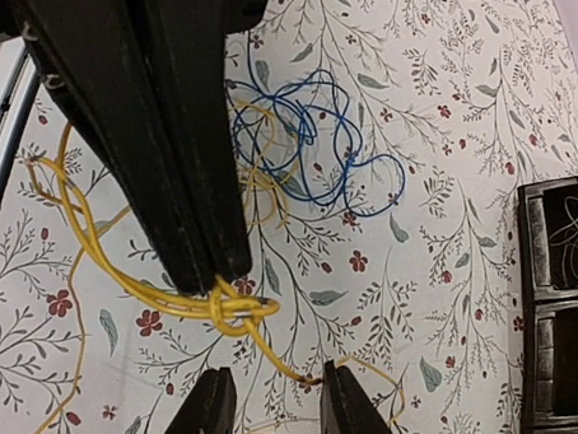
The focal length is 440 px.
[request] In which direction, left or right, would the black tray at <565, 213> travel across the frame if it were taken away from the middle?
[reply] right
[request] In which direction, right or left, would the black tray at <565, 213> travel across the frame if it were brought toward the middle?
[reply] left
